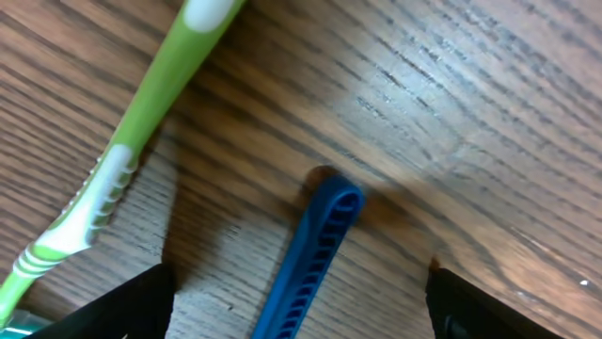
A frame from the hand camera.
How long is a straight line from the fingertips to the green toothbrush at (123, 160) in cm? A rough figure will do. Digits only.
=> 6
